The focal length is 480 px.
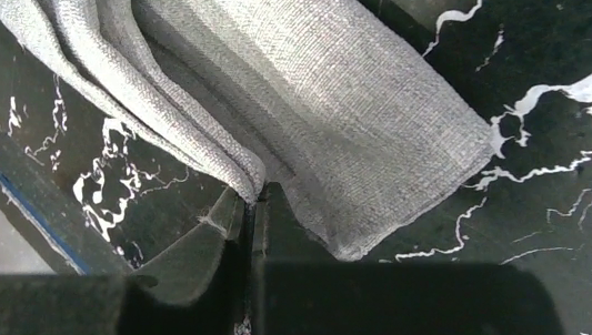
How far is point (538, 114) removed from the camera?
12.5cm

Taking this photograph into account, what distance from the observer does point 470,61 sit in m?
0.127

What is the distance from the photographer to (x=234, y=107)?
175mm

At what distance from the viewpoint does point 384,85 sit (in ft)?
0.426

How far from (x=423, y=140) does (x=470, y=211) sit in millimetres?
36

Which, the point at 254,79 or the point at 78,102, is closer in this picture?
the point at 254,79

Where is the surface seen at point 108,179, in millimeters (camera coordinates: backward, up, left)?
(-273, -7, 108)

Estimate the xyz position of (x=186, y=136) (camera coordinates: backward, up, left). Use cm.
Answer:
(-14.4, 0.9, 3.3)

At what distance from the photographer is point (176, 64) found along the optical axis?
0.178 meters

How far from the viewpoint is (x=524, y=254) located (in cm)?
15.0

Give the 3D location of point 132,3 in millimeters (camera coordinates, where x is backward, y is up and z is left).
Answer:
(-172, 60, 60)

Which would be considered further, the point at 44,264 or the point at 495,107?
the point at 44,264

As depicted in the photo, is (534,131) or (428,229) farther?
(428,229)

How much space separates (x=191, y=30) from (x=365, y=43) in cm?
6.9

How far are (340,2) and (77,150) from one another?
205mm

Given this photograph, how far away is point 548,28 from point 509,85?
0.017 metres

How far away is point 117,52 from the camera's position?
5.99 inches

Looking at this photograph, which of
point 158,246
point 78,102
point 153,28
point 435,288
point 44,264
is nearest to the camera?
point 435,288

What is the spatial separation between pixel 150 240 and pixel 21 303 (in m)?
0.262

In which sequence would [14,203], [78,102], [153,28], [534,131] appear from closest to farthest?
1. [534,131]
2. [153,28]
3. [78,102]
4. [14,203]

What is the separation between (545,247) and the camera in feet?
0.476

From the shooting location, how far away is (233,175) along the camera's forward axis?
5.53 inches

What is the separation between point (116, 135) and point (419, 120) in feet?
0.556
